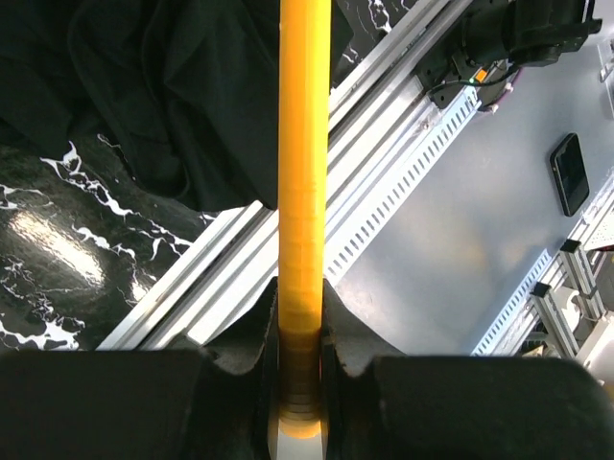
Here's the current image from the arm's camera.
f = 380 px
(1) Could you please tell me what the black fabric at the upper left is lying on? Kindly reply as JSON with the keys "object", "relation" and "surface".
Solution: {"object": "black fabric", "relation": "on", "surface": "dark marble-patterned surface with white veins"}
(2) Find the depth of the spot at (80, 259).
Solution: The z-distance from the camera to the spot at (80, 259) is 329 millimetres.
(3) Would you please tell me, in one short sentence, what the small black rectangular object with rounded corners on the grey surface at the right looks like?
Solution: It looks like a smartphone.
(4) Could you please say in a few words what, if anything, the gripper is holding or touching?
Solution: A yellow rod
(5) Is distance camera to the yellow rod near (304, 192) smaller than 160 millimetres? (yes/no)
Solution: yes
